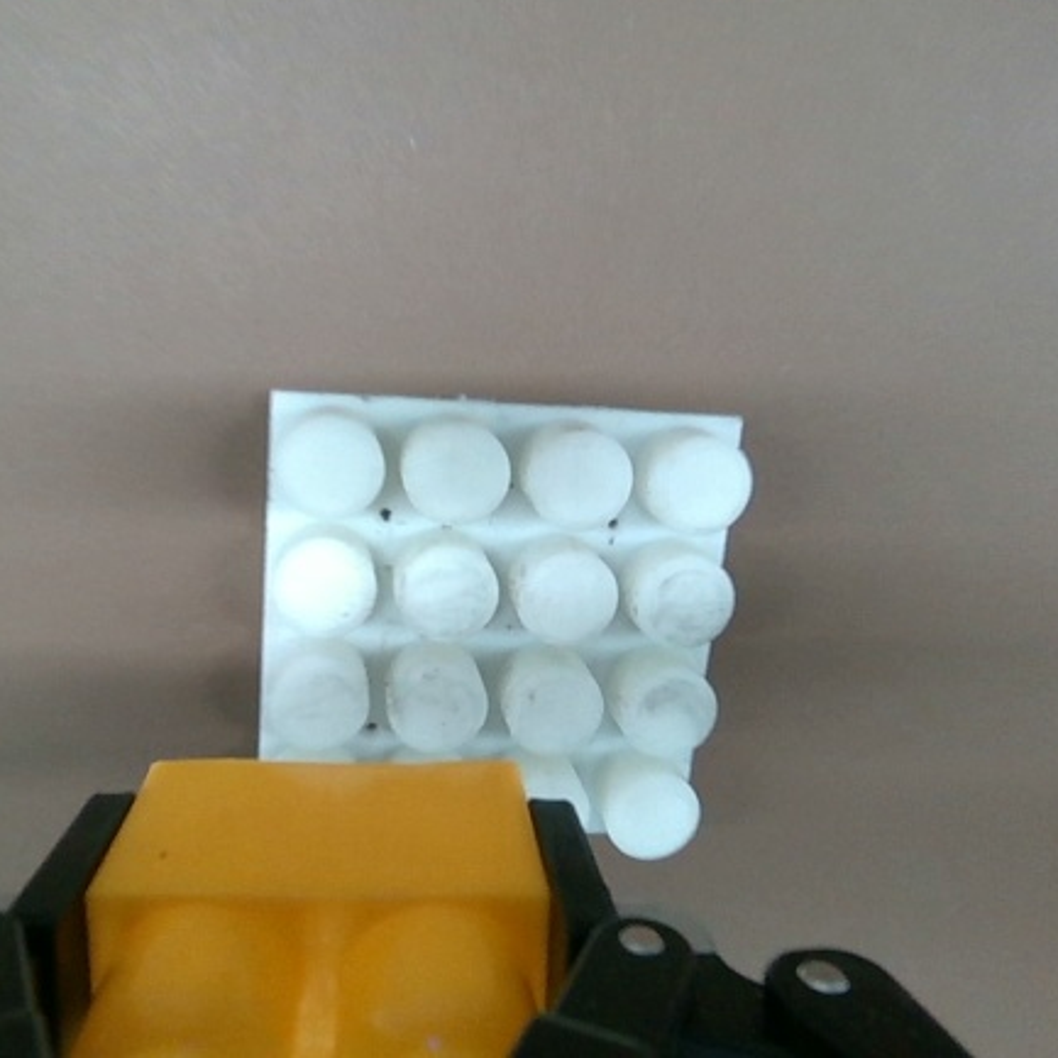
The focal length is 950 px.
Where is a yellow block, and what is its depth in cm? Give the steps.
Pixel: (282, 910)
Opposite edges: (89, 908), (548, 908)
Apparent size = 548 − 89 = 459 px
Physical size ≈ 6.0 cm
Distance = focal length × physical size / apparent size = 950 × 6.0 / 459 = 12.4 cm
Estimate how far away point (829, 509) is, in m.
0.271
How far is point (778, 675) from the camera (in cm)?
28.2
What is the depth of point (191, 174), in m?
0.236
